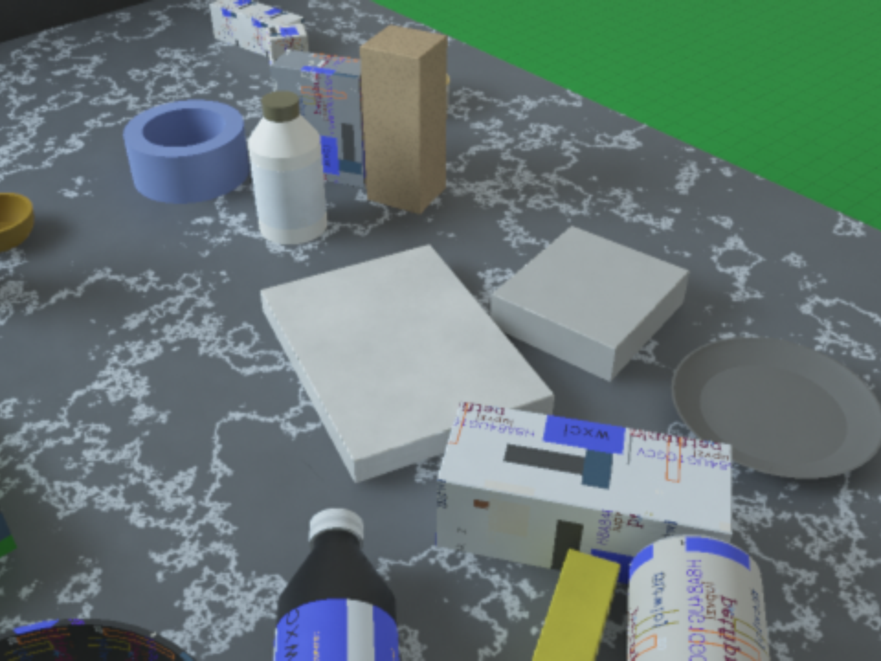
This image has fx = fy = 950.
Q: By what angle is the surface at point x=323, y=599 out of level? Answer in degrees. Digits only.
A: 8
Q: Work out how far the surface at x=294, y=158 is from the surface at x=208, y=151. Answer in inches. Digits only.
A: 4.7
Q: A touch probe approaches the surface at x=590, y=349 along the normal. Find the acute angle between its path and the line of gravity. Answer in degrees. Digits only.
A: 89
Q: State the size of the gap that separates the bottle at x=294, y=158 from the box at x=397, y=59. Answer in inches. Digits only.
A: 1.8
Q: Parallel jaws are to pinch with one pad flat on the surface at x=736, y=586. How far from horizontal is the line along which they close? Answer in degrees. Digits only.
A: 64
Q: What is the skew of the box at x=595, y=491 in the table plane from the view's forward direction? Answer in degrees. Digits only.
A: 78
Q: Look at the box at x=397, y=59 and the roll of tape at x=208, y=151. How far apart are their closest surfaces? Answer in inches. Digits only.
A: 4.8
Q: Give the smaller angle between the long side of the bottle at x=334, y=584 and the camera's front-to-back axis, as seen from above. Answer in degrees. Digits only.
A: 5
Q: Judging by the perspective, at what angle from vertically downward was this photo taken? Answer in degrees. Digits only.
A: 50
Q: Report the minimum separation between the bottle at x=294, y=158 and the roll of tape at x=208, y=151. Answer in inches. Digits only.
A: 2.2
